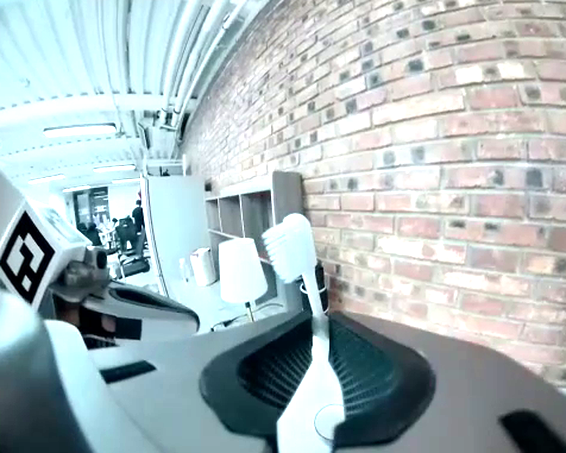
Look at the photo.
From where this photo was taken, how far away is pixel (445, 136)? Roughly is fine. 269 mm
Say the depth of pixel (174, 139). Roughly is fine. 3030 mm
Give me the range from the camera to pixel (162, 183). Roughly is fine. 1386 mm
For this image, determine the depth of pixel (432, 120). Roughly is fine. 284 mm
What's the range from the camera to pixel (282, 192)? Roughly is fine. 615 mm
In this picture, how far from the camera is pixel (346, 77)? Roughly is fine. 437 mm
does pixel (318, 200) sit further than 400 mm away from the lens Yes
